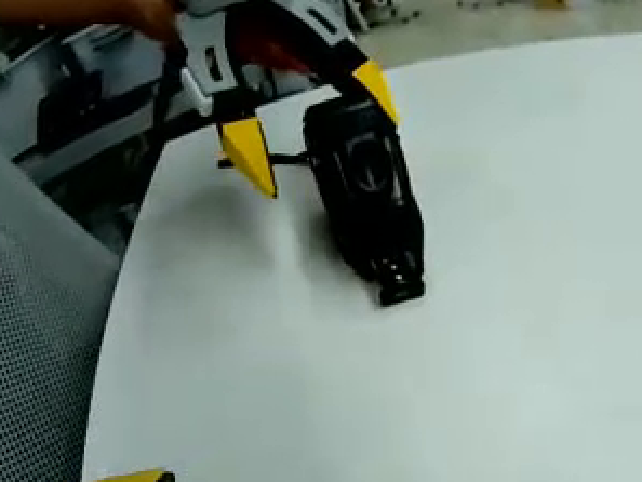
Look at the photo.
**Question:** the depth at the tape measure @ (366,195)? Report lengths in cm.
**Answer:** 24.5cm.

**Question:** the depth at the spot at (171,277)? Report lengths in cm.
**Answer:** 32.9cm.

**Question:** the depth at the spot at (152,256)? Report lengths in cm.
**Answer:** 36.3cm.

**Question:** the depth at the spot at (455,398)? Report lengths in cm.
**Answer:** 18.5cm.

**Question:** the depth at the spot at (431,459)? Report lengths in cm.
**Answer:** 16.6cm.

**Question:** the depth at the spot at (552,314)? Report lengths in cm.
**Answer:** 20.5cm.

